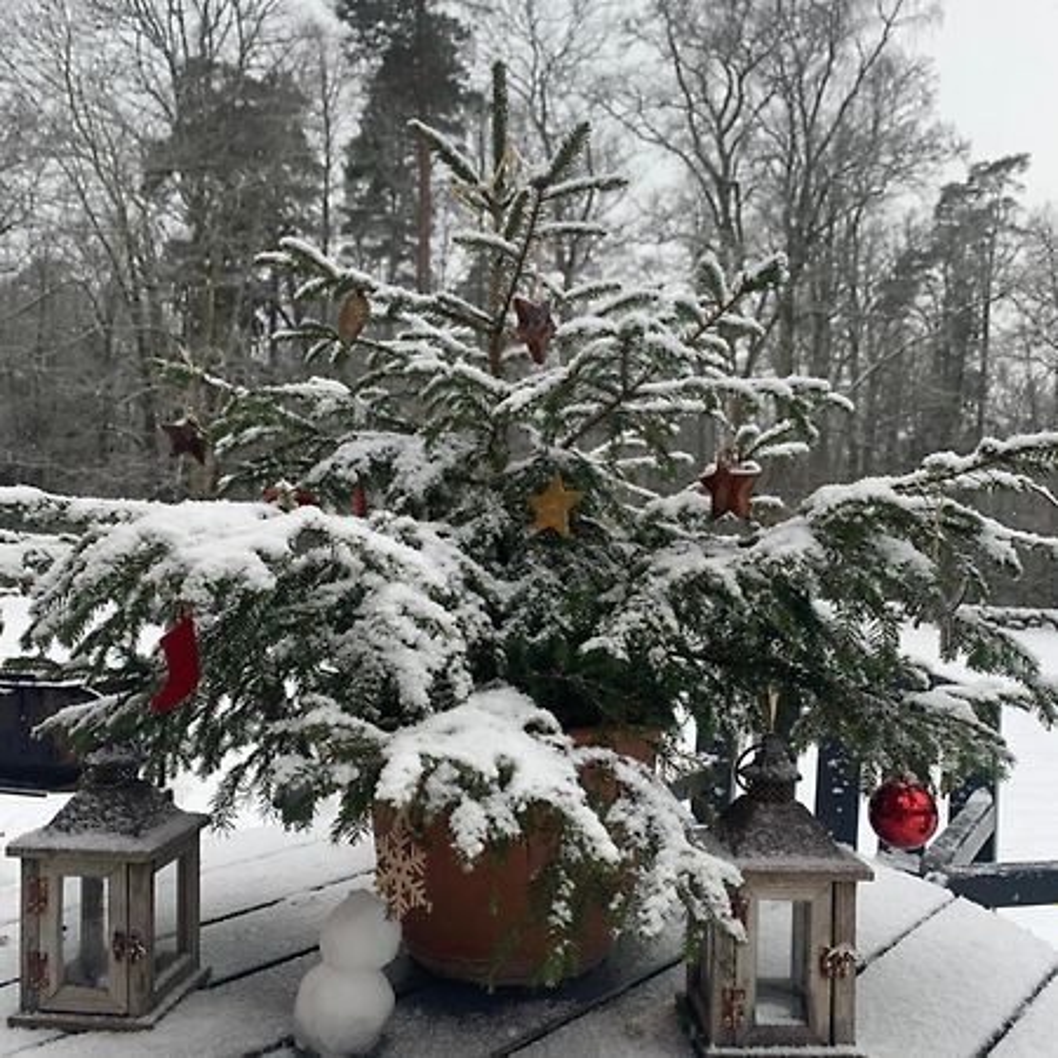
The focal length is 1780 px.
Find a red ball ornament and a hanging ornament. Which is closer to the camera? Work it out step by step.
Red ball ornament: pixel (904, 814), depth: about 181.5 cm
Hanging ornament: pixel (400, 871), depth: about 152.4 cm
Compare the depths: 152.4 < 181.5
Closer: hanging ornament
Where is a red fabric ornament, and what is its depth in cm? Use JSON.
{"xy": [177, 666], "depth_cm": 146.8}
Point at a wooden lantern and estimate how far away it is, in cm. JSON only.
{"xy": [109, 904], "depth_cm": 159.0}
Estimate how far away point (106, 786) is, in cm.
162.3
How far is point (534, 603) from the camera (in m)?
1.689
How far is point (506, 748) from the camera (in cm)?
140.8
